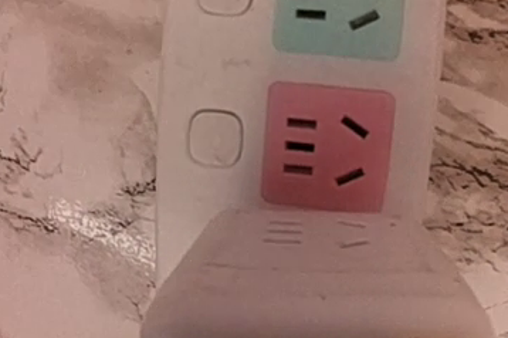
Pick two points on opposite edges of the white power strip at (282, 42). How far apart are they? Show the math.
Physical size ≈ 7.4 cm
Edges: (165, 36), (438, 52)
Apparent size = √((438 - 165)² + (52 - 36)²) = 273 px
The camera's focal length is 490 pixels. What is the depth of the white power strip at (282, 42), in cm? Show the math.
Distance from the camera = focal length × physical size / apparent size = 490 × 7.4 / 273 = 13.3 cm
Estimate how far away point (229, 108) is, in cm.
13.2
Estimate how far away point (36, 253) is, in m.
0.185
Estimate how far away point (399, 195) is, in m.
0.130
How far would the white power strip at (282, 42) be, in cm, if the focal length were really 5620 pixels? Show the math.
Distance from the camera = focal length × physical size / apparent size = 5620 × 7.4 / 273 = 152.3 cm
